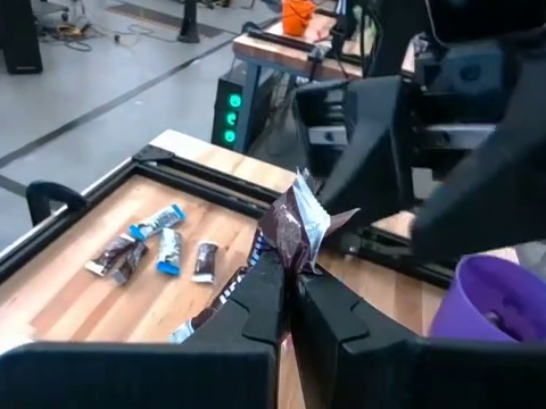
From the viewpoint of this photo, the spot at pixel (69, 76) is 3.0m away.
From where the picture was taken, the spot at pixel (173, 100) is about 3.0m away.
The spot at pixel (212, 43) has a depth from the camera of 4.4m.
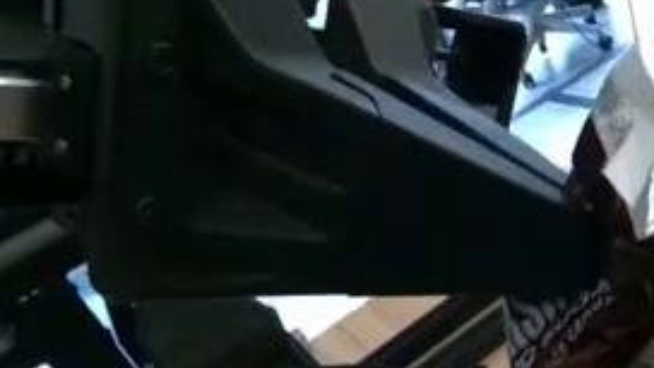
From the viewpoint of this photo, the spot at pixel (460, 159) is 0.1m away.
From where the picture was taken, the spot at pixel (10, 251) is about 0.9m away.
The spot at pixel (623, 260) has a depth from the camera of 0.1m.
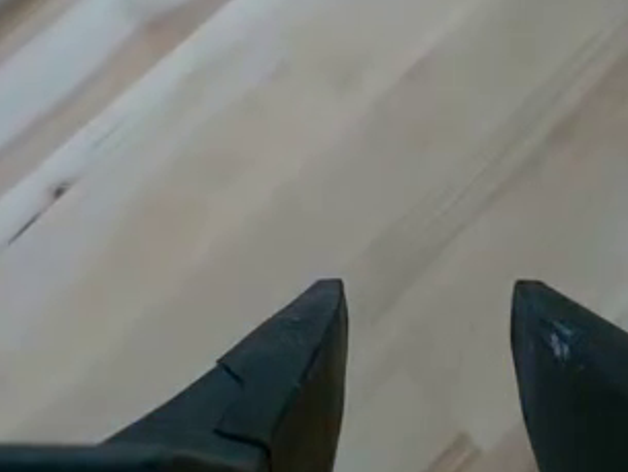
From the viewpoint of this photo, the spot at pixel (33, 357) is 0.3m away.
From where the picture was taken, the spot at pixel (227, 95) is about 0.3m away.
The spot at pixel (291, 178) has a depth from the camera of 0.3m.
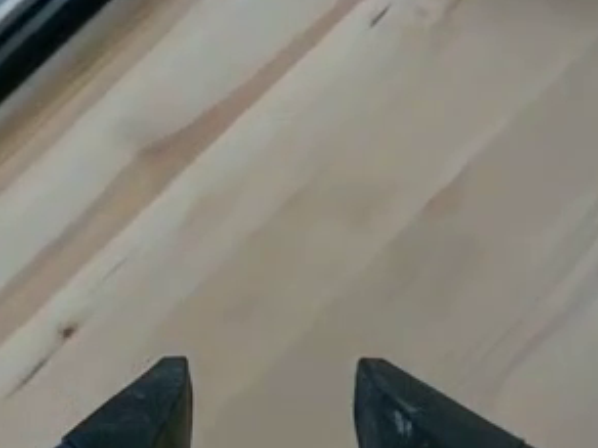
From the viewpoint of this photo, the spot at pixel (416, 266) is 0.3m away.
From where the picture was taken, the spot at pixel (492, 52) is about 0.3m away.
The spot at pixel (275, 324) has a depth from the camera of 0.3m.
